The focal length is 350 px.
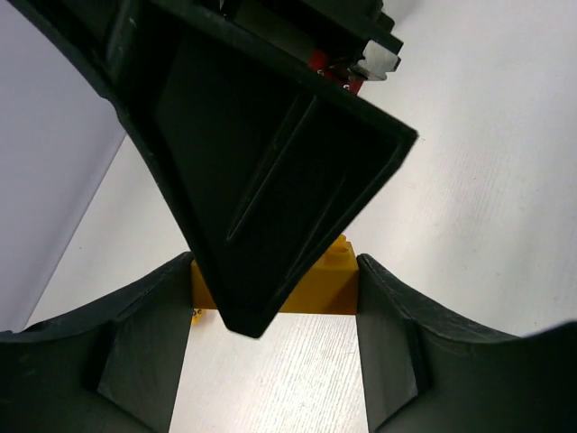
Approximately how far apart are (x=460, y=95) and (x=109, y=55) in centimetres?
38.5

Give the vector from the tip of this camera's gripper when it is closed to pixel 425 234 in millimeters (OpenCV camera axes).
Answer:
(139, -5, 184)

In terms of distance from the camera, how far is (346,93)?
0.08 m

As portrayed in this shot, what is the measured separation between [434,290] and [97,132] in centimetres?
57.6

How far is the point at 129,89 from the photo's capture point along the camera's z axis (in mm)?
72

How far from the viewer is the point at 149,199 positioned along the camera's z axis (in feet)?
1.69

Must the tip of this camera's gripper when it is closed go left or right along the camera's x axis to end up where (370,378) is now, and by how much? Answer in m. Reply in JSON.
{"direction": "right", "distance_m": 0.033}

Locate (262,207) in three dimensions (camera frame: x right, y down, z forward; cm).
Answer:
(-0.6, -0.4, 9.1)

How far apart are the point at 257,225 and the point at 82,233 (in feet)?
1.84

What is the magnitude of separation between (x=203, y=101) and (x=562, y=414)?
80 millimetres

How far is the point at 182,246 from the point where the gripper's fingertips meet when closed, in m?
0.33

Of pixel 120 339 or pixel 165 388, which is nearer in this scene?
pixel 120 339

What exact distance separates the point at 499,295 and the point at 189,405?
1.064 feet

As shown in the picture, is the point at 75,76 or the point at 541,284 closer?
the point at 541,284

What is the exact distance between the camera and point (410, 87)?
39.5cm

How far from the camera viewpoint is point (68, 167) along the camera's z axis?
57.3 cm

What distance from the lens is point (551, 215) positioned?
0.967ft

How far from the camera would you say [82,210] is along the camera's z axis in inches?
23.60

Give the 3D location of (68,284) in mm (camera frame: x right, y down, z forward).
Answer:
(-329, 95, 529)

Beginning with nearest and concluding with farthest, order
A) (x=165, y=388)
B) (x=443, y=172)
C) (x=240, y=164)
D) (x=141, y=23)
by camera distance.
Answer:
1. (x=141, y=23)
2. (x=240, y=164)
3. (x=165, y=388)
4. (x=443, y=172)

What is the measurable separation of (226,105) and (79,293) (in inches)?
21.05

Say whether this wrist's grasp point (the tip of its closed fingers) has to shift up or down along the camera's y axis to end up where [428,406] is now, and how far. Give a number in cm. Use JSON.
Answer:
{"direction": "down", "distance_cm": 1.9}

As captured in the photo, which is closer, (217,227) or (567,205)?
(217,227)

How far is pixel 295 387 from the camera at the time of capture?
337 mm

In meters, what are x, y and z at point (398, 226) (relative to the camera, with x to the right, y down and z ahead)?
(0.112, 0.005, 0.347)

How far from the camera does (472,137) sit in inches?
13.60

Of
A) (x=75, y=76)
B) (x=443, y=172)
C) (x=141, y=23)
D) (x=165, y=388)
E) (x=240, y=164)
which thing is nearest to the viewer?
(x=141, y=23)
